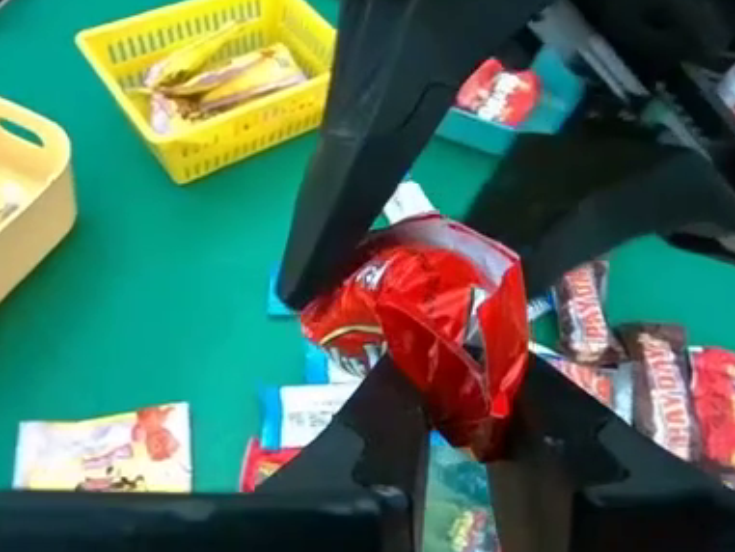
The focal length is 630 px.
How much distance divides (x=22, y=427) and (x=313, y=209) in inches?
10.34

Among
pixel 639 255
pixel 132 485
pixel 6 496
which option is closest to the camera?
pixel 6 496

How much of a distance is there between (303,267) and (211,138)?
0.285 m

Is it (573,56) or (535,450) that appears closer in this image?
(535,450)

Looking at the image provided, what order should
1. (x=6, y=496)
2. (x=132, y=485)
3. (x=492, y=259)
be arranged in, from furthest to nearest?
(x=132, y=485) → (x=492, y=259) → (x=6, y=496)

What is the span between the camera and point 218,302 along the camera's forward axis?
0.364 m

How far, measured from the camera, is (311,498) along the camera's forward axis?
0.117ft

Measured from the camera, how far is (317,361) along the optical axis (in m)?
0.346

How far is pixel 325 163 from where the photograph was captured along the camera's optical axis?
118 millimetres

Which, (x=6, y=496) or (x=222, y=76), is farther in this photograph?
(x=222, y=76)

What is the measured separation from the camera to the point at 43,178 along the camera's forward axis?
376mm

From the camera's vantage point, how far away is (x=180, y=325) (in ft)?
1.158

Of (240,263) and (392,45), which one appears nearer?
(392,45)

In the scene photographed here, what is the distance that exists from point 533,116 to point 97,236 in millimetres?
317

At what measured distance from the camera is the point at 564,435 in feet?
0.225

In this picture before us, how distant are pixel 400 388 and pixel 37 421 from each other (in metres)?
0.288

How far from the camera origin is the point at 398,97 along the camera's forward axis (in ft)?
0.363

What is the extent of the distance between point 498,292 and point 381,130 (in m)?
0.039

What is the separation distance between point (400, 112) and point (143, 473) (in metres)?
0.252

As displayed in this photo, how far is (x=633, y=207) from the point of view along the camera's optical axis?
131mm

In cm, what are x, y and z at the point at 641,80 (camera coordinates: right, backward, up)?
(6.2, -13.9, 4.4)

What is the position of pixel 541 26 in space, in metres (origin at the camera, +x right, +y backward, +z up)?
(0.038, -0.133, 0.054)

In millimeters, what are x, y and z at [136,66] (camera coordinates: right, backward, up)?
(-158, -421, 143)
